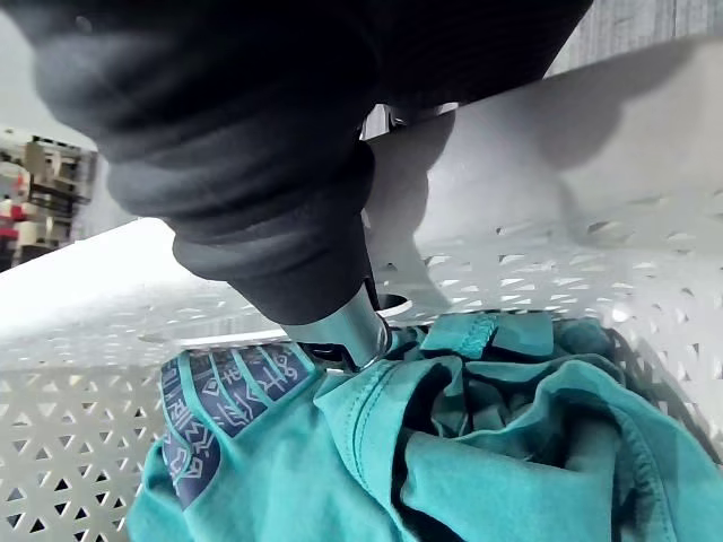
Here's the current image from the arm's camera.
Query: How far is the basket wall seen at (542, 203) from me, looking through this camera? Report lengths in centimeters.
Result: 6.3 centimetres
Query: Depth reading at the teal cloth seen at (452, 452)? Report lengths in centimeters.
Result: 9.7 centimetres
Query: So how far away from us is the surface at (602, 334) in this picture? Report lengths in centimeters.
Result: 14.5 centimetres
